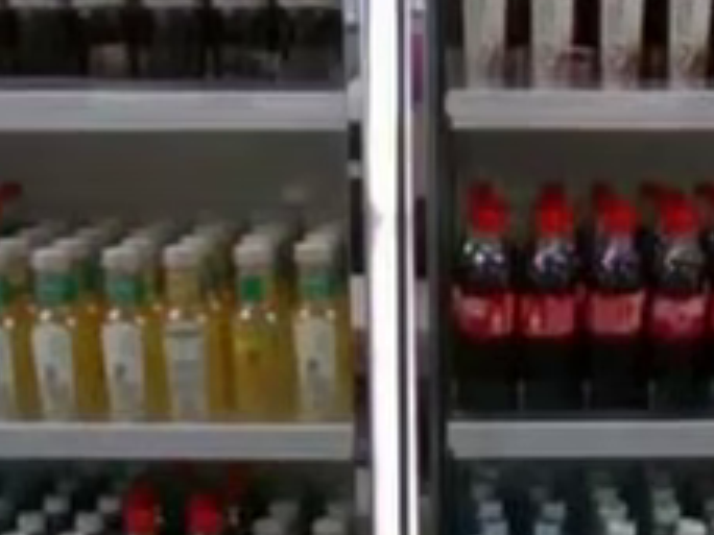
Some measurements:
Operator: Find the distance between pixel (703, 420) and the camera.
Robot: 109.9 cm
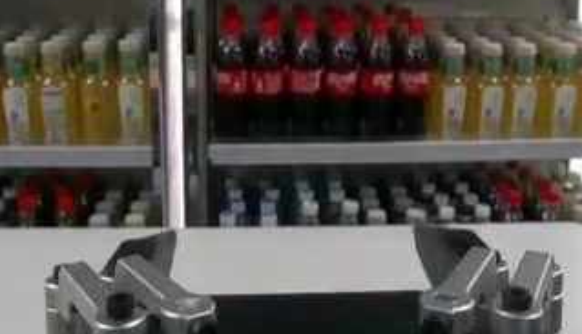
Operator: Find the distance between pixel (31, 225) and the camera.
Robot: 118.4 cm
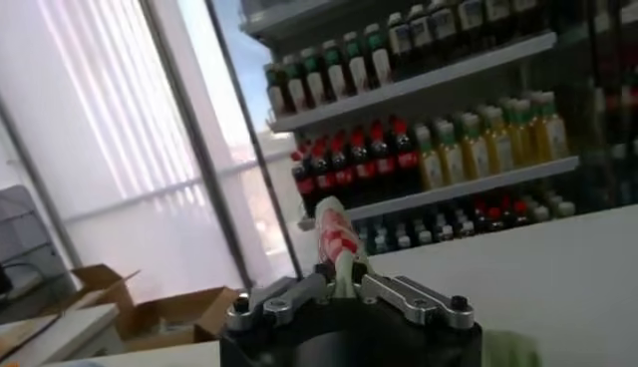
Operator: Find the distance between pixel (156, 49) and the camera.
Robot: 172.6 cm
